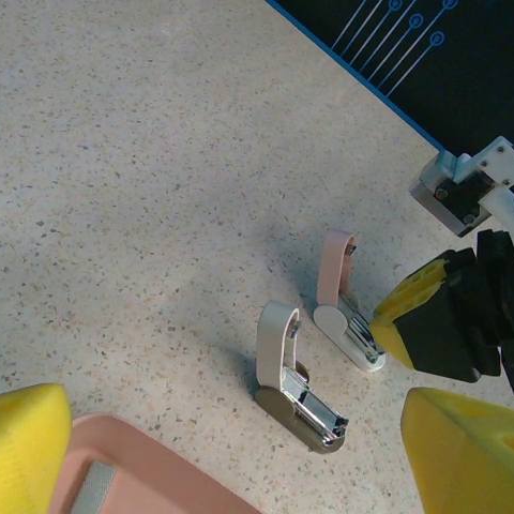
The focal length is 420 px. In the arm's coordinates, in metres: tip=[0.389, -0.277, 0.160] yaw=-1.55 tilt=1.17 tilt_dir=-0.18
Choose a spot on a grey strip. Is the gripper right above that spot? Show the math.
Grey strip: pixel (95, 487)
Going straight down, the gripper lands at: (108, 493)
Error right in the picture ~ -0.006 m
Error up in the picture ~ 0.002 m
Picture right, in the arm's axes = (cos(yaw), sin(yaw)) = (cos(-1.55), sin(-1.55)) = (0.021, -1.000)
Picture up, in the arm's axes = (-sin(yaw), cos(yaw)) = (1.000, 0.021)
Move = error right * picture right + error up * picture up = -0.006 * (0.021, -1.000) + 0.002 * (1.000, 0.021) = (0.002, 0.006) m
New position = tip + move = (0.389, -0.277) + (0.002, 0.006) = (0.391, -0.271) m
Length of the move = sqrt(0.002**2 + 0.006**2) = 0.006 m
Lined up (within 0.02 m)? 0.006 < 0.02, so yes
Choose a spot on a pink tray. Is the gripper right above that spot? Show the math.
Pink tray: pixel (165, 477)
Going straight down, the gripper lands at: (108, 493)
Error right in the picture ~ 0.022 m
Error up in the picture ~ 0.008 m
Picture right, in the arm's axes = (cos(yaw), sin(yaw)) = (cos(-1.55), sin(-1.55)) = (0.021, -1.000)
Picture up, in the arm's axes = (-sin(yaw), cos(yaw)) = (1.000, 0.021)
Move = error right * picture right + error up * picture up = 0.022 * (0.021, -1.000) + 0.008 * (1.000, 0.021) = (0.008, -0.022) m
New position = tip + move = (0.389, -0.277) + (0.008, -0.022) = (0.397, -0.299) m
Length of the move = sqrt(0.008**2 + (-0.022)**2) = 0.023 m
Lined up (within 0.02 m)? 0.023 >= 0.02, so no
